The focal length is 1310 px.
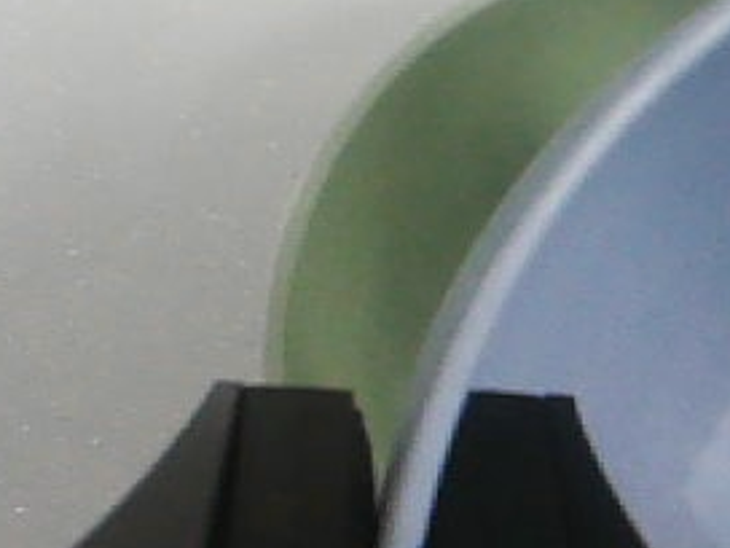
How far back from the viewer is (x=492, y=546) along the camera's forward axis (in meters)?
0.10

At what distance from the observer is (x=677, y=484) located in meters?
0.16

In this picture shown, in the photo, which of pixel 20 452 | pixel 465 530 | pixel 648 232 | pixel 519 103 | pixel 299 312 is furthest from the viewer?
pixel 20 452

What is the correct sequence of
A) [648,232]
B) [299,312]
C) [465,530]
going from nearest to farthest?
[465,530], [648,232], [299,312]

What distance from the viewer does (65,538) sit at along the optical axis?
0.26 m

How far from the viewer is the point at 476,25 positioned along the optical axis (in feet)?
0.67

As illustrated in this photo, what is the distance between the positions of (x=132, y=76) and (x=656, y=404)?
139 millimetres

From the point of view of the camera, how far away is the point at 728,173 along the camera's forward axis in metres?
0.14

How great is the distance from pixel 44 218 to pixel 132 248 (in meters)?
0.02

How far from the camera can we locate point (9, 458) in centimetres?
25.5

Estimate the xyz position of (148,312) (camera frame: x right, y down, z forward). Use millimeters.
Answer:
(-42, 7, 257)

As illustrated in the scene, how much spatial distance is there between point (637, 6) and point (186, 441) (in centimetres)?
13.5

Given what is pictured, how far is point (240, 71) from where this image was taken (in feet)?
0.85

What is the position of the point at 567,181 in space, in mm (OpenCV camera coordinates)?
(18, -8, 116)

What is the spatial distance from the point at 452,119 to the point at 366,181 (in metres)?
0.02

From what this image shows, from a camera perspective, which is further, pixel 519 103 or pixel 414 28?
pixel 414 28

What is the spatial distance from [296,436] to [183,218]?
15.3cm

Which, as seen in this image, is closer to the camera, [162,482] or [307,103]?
[162,482]

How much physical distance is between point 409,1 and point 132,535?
189 millimetres

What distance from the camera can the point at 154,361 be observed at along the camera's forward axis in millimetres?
257

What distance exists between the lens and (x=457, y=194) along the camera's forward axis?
233mm

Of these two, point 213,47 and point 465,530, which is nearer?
point 465,530

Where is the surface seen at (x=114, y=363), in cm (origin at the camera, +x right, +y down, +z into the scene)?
(-4.8, 1.7, 25.7)
